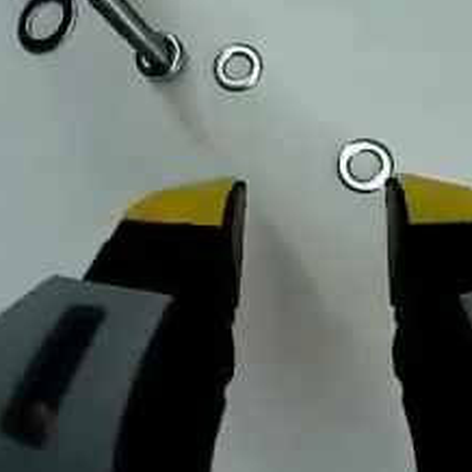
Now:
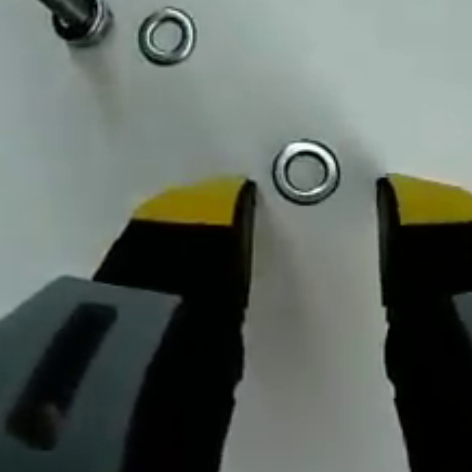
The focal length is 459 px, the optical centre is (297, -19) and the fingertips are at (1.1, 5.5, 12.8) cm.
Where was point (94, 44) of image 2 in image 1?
[172, 79]
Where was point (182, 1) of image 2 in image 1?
[247, 38]
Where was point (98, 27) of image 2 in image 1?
[176, 65]
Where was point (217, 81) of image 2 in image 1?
[284, 101]
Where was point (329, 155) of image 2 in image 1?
[385, 151]
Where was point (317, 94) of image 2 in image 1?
[370, 106]
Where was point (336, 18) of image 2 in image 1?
[377, 41]
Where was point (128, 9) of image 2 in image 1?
[200, 49]
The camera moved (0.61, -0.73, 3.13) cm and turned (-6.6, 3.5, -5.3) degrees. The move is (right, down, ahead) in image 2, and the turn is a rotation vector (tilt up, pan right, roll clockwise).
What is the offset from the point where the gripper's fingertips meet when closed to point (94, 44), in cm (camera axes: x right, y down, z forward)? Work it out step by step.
Match in image 1: (172, 79)
Lens distortion: too large to triangulate
Depth by eye ~ 14.5 cm
Right of the camera ~ -6.9 cm
Down from the camera ~ 2.1 cm
Offset = (right, down, depth) - fingertips = (-6.9, 2.1, 14.5) - (1.1, 5.5, 12.8) = (-8.0, -3.4, 1.7) cm
Would closing now pinch that exact spot? no
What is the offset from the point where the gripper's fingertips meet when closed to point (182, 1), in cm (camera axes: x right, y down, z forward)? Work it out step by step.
Match in image 1: (247, 38)
Lens distortion: small
With the camera's turn undone = (247, 38) rotated by (6.6, -3.5, 5.3) degrees = (216, -21)
Disparity in x = 216 - 182 = 34 px
Pixels from centre = 216 - 297 = -81 px
Depth = (focal length * move right - pixels from centre * move ahead) / disparity = (459 * 0.61 - (-81) * 3.13) / 34 = (279.99 - (-253.53)) / 34 = 533.52 / 34 = 15.7 cm
Right of the camera = (x - centre x) * depth / focal length = (182 - 297) * 15.7 / 459 = -3.9 cm
Down from the camera = (y - centre y) * depth / focal length = (1 - (-19)) * 15.7 / 459 = 0.7 cm
Offset = (right, down, depth) - fingertips = (-3.9, 0.7, 15.7) - (1.1, 5.5, 12.8) = (-5.0, -4.8, 2.9) cm
Would closing now pinch that exact spot? no
